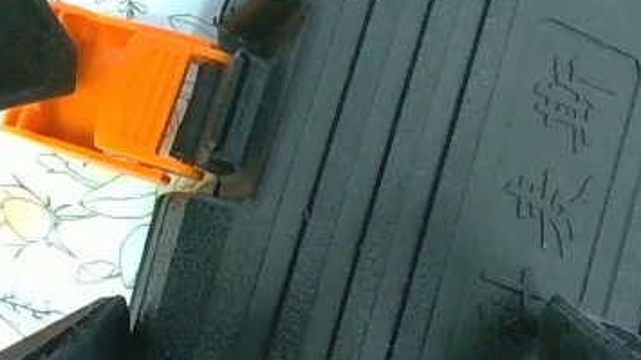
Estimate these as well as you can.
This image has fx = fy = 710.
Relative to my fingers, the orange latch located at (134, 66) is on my left.
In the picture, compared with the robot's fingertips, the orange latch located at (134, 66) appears higher.
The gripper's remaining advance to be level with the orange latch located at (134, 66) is 5.2cm.
